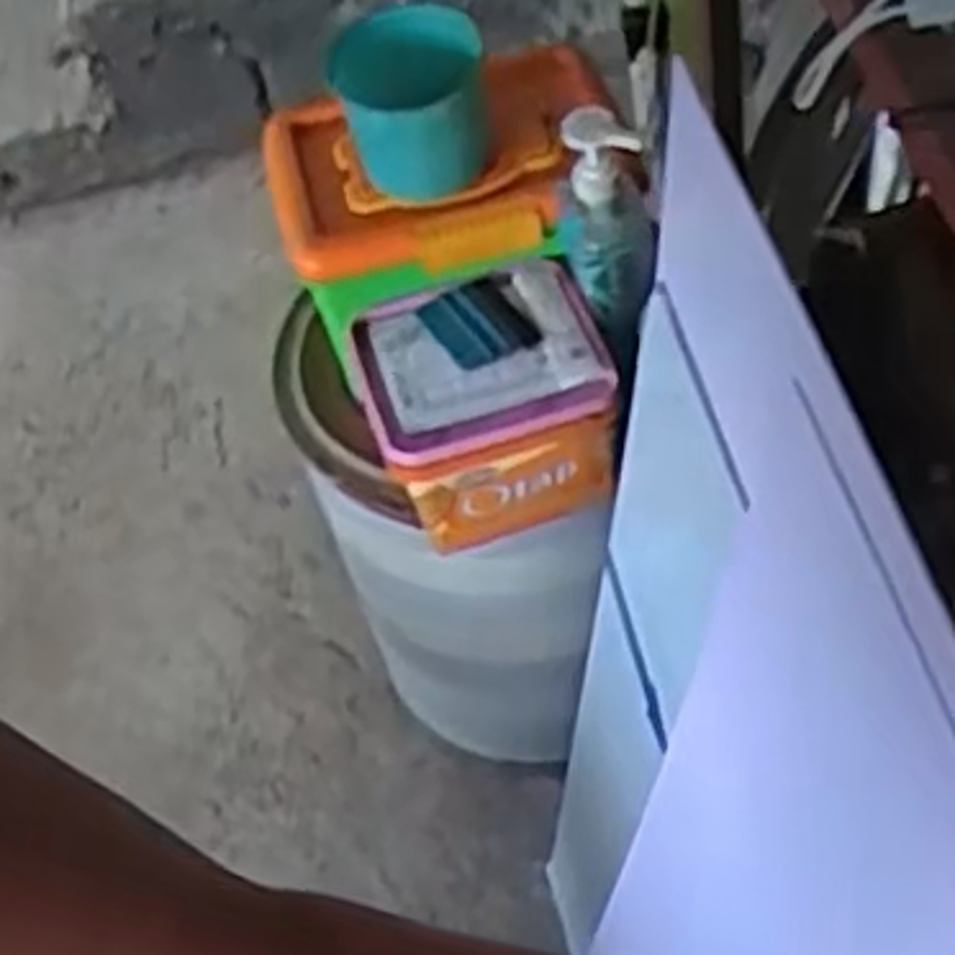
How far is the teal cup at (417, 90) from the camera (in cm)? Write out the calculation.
Edges: (408, 2), (407, 203)
Actual size ≈ 15.8 cm
Size in pixels = √((408 − 407)² + (203 − 2)²) = 201 px
Focal length ≈ 1540 px
Depth = focal length × actual size ÷ size in pixels = 1540 × 15.8 ÷ 201 = 121.1 cm
